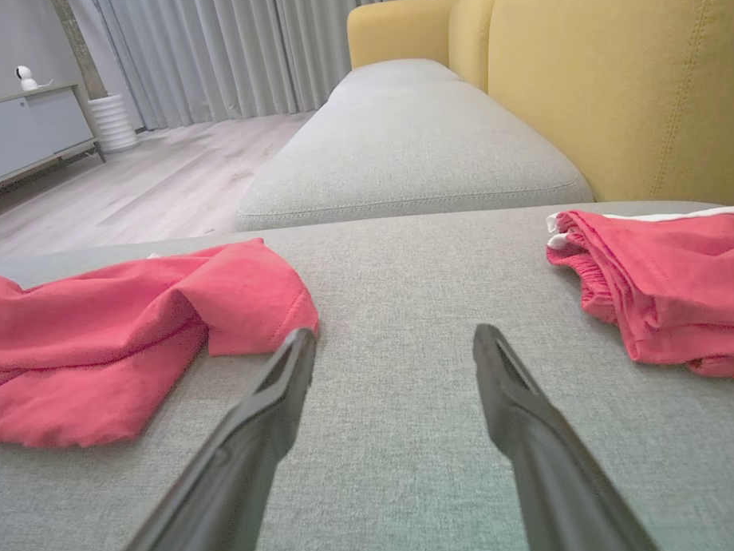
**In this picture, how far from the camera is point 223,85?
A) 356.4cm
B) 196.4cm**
A) 356.4cm

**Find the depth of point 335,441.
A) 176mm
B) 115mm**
A) 176mm

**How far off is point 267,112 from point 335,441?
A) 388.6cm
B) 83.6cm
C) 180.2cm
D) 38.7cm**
A) 388.6cm

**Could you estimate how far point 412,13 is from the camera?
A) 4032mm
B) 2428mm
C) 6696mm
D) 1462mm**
B) 2428mm

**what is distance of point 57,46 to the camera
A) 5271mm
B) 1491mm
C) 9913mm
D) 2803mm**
D) 2803mm

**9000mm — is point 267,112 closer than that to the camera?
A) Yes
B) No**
A) Yes

